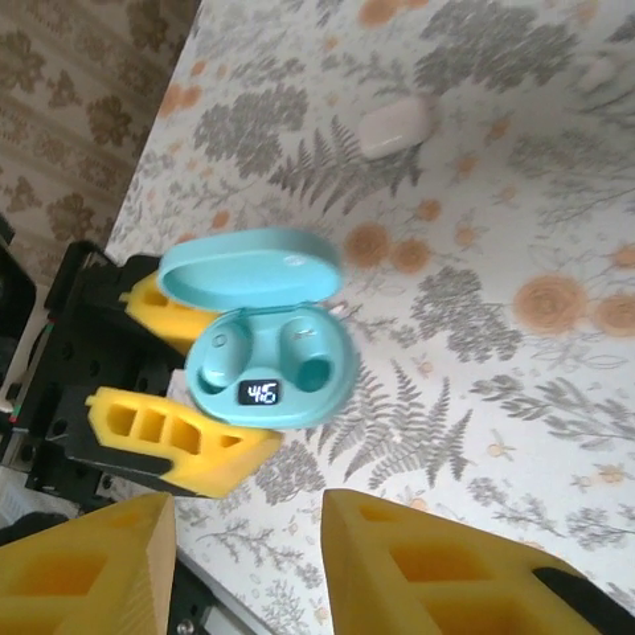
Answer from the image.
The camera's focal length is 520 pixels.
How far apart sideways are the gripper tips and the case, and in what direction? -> 1.0 cm right or so.
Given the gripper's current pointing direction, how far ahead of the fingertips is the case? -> Still 7.3 cm.
